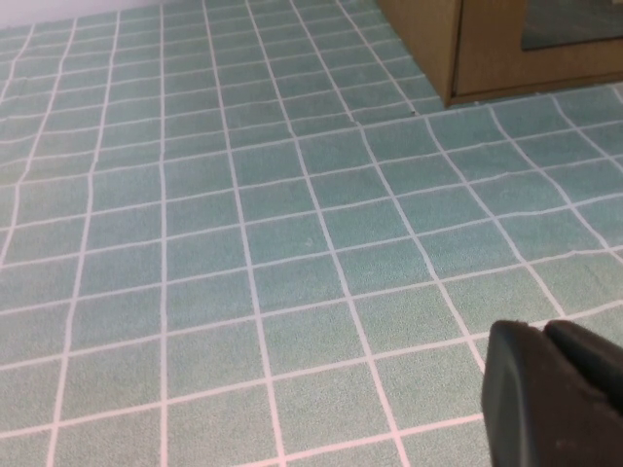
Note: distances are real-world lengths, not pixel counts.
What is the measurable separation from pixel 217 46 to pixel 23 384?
354 millimetres

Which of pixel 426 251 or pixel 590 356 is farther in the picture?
pixel 426 251

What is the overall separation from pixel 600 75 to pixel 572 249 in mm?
177

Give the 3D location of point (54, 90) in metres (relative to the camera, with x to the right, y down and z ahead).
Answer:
(-0.201, -0.115, 0.461)

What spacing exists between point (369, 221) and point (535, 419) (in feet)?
0.689

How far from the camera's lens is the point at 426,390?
0.680 ft

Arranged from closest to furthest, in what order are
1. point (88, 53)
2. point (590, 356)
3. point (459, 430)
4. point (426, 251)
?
1. point (590, 356)
2. point (459, 430)
3. point (426, 251)
4. point (88, 53)

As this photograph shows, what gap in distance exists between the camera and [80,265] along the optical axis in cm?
28.4

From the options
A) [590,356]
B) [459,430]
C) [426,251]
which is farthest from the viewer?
[426,251]

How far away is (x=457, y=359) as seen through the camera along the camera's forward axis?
0.712 feet

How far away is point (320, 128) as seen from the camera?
0.372m

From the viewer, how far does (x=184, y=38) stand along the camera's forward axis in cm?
52.7

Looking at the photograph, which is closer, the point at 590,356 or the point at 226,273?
the point at 590,356

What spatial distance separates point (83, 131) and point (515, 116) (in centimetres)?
27.9

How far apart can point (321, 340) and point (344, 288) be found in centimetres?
3.0

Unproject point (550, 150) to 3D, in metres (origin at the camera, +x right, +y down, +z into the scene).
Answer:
(0.130, -0.049, 0.328)

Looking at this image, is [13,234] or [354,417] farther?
[13,234]

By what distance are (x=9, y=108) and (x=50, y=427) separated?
1.026 feet

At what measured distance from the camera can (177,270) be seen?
0.893ft

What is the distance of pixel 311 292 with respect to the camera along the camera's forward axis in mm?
252

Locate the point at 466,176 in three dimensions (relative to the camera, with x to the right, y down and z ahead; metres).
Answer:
(0.081, -0.033, 0.314)

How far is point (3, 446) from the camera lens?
207 mm

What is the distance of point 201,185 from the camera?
32.9 centimetres
